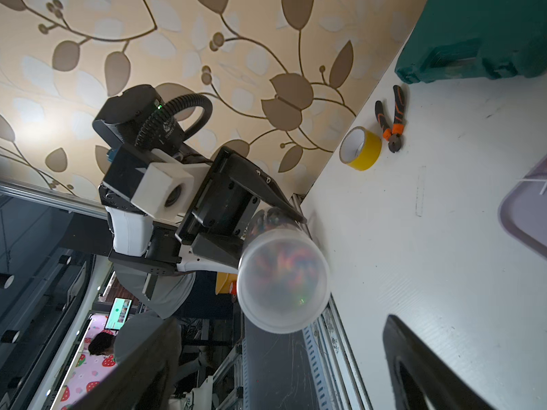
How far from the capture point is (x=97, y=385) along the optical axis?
2.54 inches

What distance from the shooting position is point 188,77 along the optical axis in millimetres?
602

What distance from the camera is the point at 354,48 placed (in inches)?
23.87

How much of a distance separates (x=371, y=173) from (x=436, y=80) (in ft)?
0.66

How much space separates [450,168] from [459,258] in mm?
135

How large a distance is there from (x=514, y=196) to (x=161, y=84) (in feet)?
2.42

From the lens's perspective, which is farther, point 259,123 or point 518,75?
point 259,123

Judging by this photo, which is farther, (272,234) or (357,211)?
(357,211)

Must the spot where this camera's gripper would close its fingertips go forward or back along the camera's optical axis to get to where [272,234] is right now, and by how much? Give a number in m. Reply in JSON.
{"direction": "forward", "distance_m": 0.029}

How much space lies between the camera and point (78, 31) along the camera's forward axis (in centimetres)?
52.7

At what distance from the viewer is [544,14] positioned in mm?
267

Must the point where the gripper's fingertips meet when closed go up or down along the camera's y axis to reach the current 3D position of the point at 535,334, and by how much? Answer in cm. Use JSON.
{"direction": "down", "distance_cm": 8.2}

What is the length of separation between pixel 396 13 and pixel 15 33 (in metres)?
0.90

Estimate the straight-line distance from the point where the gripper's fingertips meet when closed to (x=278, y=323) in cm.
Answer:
3.0

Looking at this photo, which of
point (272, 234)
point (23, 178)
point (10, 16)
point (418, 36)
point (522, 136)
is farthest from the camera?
point (23, 178)

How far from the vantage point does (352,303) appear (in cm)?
47.9

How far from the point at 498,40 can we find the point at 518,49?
1.44 inches

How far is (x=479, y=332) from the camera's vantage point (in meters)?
0.29

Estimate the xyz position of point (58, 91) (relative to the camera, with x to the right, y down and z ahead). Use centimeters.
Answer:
(-55.2, -27.3, 58.9)

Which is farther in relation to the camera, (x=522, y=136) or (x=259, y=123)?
(x=259, y=123)

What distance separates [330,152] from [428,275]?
0.49 m

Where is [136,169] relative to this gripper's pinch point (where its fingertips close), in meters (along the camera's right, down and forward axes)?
(-0.091, -0.071, 0.054)

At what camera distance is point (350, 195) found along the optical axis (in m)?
0.57

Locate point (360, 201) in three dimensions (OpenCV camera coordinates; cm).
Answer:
(20.4, -0.9, 53.4)

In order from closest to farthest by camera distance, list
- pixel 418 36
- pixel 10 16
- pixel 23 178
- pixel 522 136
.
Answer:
pixel 522 136
pixel 418 36
pixel 10 16
pixel 23 178

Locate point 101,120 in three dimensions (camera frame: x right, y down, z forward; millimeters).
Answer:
(-173, -79, 230)

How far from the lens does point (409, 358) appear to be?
78 millimetres
